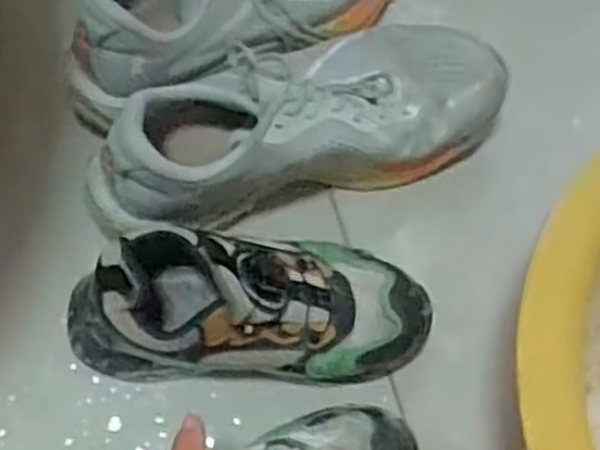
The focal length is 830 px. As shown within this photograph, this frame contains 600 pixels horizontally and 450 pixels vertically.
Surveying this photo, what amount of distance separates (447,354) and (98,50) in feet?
0.96

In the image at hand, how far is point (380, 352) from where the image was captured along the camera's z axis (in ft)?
1.66

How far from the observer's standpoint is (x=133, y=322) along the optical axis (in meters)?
0.47

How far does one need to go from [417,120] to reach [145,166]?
187 millimetres

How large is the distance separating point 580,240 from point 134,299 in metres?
0.24

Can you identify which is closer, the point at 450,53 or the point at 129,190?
the point at 129,190

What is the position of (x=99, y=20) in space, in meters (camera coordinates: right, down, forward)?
(-0.122, -0.125, 0.504)

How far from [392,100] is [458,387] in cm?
19.2

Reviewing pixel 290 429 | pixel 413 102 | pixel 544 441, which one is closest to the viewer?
pixel 544 441

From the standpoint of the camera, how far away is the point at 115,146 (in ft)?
1.57

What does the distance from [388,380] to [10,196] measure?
0.28 m

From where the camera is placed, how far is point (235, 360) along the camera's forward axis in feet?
1.62

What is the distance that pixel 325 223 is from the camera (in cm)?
57.4

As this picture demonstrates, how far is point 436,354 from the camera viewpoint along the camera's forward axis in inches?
21.45

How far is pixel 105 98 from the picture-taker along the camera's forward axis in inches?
21.33

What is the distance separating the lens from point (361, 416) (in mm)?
485

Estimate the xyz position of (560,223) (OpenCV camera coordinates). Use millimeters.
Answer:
(135, -1, 438)

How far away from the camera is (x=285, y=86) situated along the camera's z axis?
0.51 m

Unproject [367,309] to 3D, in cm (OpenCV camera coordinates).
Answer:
(4.1, 5.1, 50.6)

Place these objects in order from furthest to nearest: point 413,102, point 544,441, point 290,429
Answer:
1. point 413,102
2. point 290,429
3. point 544,441

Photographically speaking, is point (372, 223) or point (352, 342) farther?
point (372, 223)

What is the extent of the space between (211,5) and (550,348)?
30.0 centimetres

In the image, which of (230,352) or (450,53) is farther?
(450,53)
